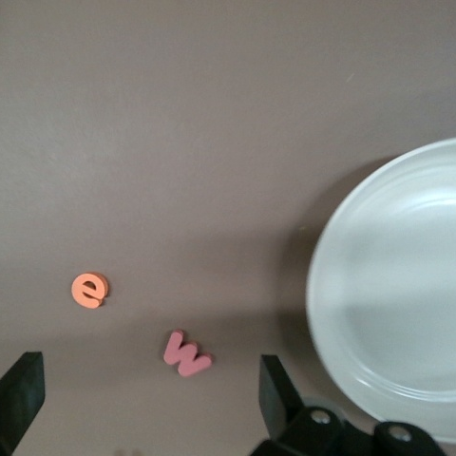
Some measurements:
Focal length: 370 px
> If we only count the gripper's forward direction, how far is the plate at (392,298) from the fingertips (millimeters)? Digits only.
88
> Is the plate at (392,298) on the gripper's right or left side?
right
